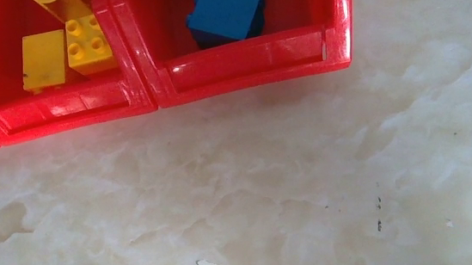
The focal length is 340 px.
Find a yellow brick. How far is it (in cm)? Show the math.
Location: (89, 52)
Endpoints: (79, 18), (95, 73)
Span in the image = √((95 − 79)² + (73 − 18)²) = 57 px
Real span ≈ 3.5 cm
Depth = focal length × real span / span in the image = 340 × 3.5 / 57 = 20.9 cm
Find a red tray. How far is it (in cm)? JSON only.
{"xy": [143, 5], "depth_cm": 18.9}
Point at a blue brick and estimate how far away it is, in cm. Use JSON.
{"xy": [227, 15], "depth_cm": 20.6}
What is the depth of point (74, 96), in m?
0.21
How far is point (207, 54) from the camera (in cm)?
19.3
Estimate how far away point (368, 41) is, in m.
0.22
